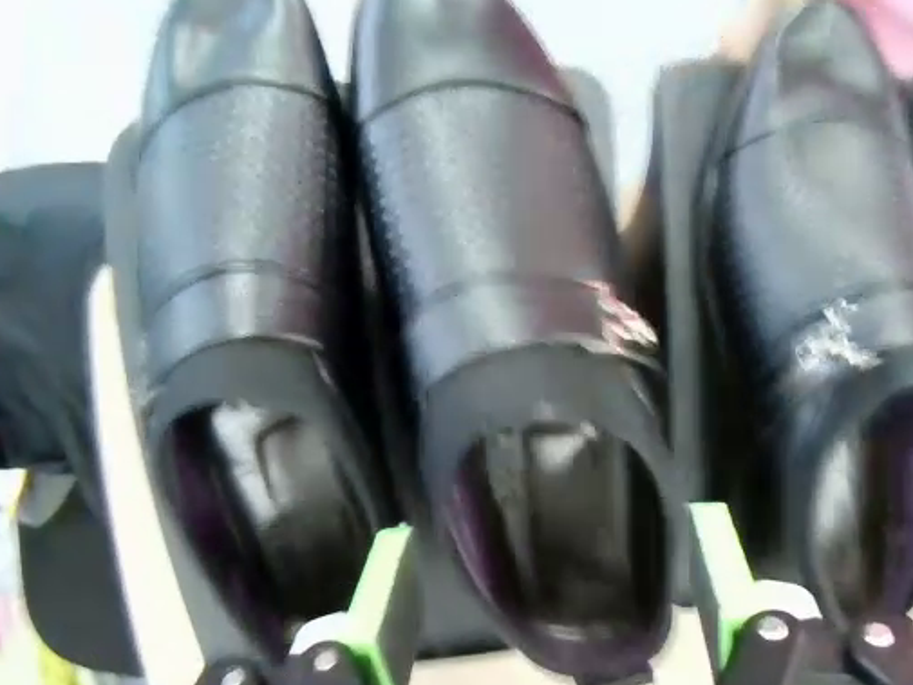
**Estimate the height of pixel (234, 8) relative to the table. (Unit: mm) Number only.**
162

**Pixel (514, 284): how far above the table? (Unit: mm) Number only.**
187

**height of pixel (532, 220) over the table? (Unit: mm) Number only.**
182

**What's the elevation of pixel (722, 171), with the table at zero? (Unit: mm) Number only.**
123

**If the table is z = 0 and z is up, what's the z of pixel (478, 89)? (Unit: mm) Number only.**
176

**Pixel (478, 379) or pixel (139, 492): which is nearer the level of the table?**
pixel (139, 492)

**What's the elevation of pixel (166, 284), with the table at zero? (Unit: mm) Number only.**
175

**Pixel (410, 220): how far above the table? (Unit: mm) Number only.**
175

